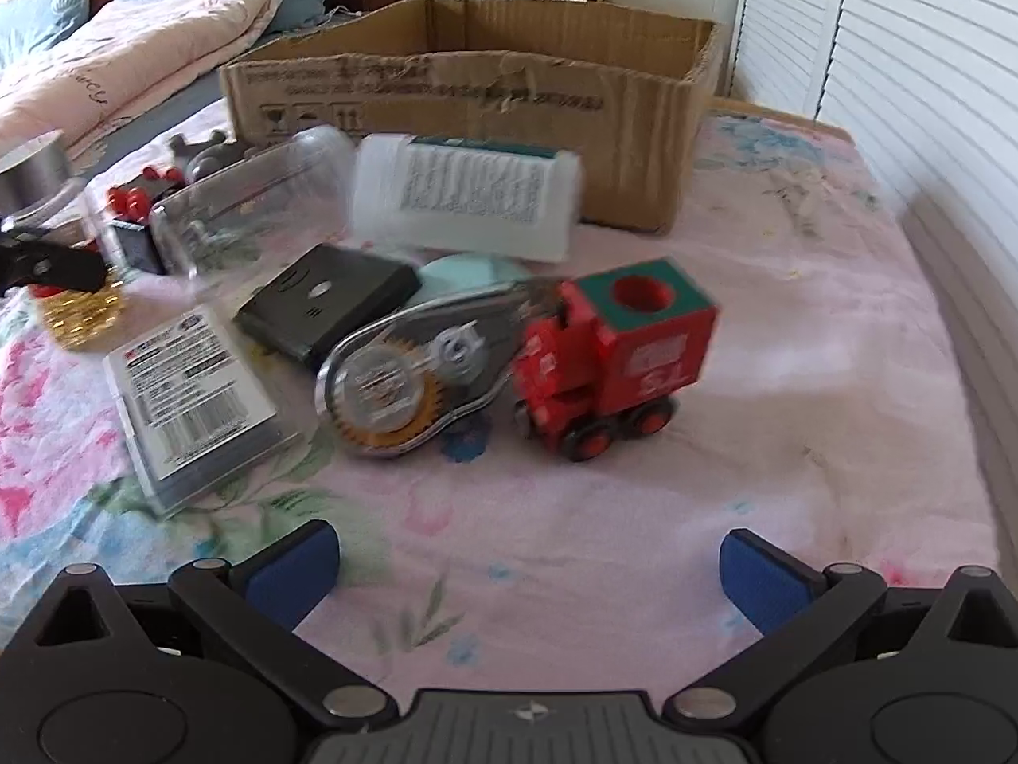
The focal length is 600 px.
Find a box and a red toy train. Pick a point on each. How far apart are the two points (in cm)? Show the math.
Box: pixel (615, 85), depth ~ 22.0 cm
Red toy train: pixel (598, 373), depth ~ 15.6 cm
Offset in the image plane ~ 12.2 cm
Depth offset = 22.0 - 15.6 = 6.4 cm
Distance = sqrt(offset in the image plane**2 + depth offset**2) = sqrt(12.2**2 + 6.4**2) = 13.8 cm
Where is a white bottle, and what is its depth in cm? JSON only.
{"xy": [430, 193], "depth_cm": 20.4}
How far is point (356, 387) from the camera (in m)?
0.173
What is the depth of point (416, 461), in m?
0.176
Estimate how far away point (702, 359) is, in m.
0.168
